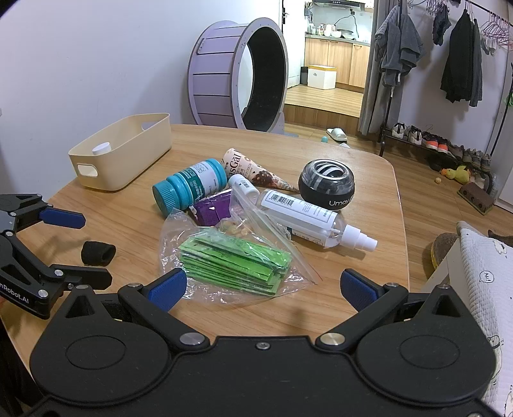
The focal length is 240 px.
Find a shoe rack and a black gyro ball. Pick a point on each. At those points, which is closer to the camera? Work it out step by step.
Shoe rack: pixel (411, 142), depth ~ 147.6 cm
Black gyro ball: pixel (327, 184), depth ~ 26.4 cm
Compare the depths: 26.4 < 147.6
Answer: black gyro ball
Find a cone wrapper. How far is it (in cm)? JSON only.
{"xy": [253, 170], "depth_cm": 32.8}
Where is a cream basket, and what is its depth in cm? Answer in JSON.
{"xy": [154, 135], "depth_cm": 37.4}
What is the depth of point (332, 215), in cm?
23.5
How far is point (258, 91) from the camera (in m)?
1.69
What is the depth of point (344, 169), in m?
0.28
